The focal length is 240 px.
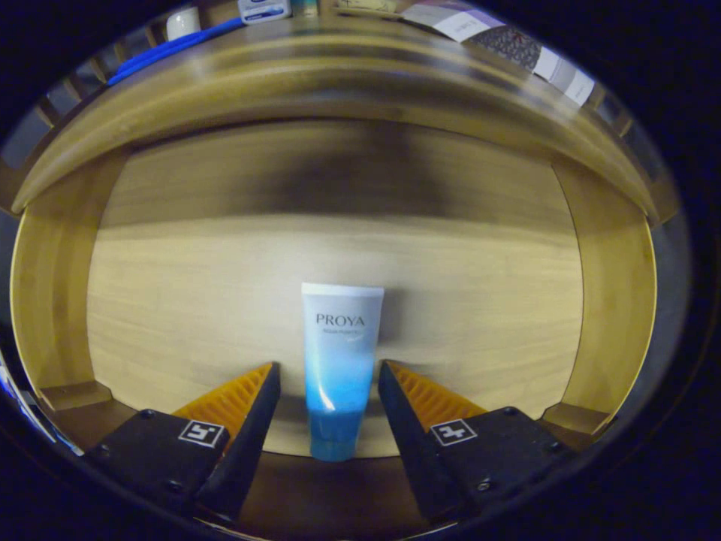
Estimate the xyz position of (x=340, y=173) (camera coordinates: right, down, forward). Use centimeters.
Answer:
(-1.1, -7.1, 14.2)

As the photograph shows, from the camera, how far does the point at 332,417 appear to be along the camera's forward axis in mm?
105

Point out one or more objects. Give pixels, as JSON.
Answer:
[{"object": "blue strip", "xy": [175, 46]}, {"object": "single tube", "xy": [340, 361]}]

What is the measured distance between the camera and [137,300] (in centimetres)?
11.8

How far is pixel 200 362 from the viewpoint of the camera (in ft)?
0.393

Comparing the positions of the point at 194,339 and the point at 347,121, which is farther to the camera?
the point at 347,121

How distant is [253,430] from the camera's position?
69mm

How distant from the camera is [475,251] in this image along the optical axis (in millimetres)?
146

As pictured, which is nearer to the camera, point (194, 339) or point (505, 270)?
point (194, 339)

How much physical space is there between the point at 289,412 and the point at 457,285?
0.141m

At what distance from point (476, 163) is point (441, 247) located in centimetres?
8.8

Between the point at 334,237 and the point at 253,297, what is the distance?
62 mm

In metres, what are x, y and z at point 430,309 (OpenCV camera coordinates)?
(0.042, 0.027, 0.138)

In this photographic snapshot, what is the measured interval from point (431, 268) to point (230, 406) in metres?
0.136

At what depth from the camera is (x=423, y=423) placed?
2.89 inches

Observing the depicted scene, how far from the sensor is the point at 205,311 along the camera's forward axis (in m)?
0.124

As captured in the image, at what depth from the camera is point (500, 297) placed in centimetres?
14.4
